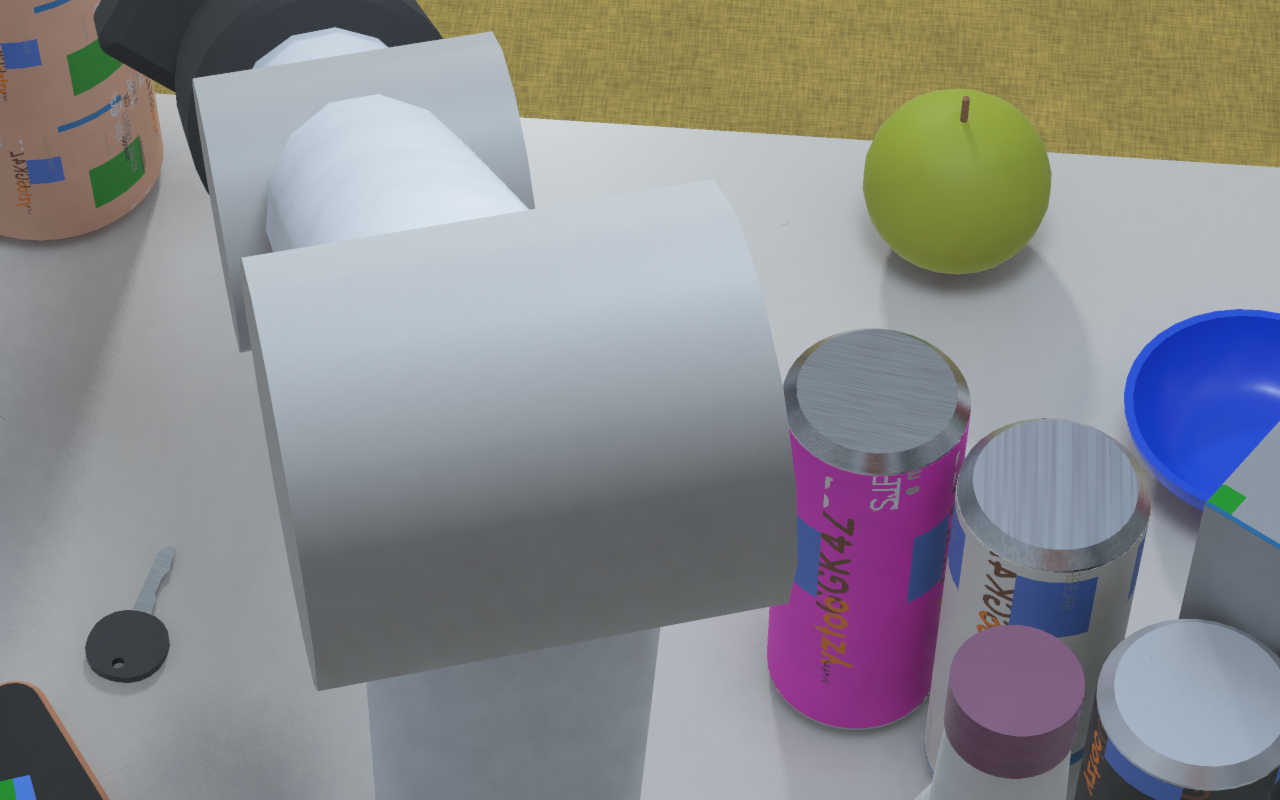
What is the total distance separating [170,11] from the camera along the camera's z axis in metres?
0.840

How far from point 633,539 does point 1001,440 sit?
1.421ft

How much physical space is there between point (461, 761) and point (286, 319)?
107 mm

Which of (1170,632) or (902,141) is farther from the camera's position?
(902,141)

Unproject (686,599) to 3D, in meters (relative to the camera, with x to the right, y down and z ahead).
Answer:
(0.007, 0.029, 0.456)

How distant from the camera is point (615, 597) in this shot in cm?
45.0

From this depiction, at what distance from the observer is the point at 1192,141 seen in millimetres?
2122

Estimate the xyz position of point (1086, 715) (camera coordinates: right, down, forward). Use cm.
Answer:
(12.8, 9.1, 90.3)

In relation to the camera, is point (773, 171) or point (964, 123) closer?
point (964, 123)

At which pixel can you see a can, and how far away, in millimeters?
(868, 525), 880 millimeters

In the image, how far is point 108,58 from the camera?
104.1cm

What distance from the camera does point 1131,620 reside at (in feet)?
3.251

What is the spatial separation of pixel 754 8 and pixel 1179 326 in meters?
1.199

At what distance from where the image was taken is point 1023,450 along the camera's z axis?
863mm

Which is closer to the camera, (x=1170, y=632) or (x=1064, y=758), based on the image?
(x=1064, y=758)

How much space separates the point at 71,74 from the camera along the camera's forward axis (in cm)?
103.3

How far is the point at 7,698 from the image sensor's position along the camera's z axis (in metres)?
0.962

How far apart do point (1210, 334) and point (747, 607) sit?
1.984ft
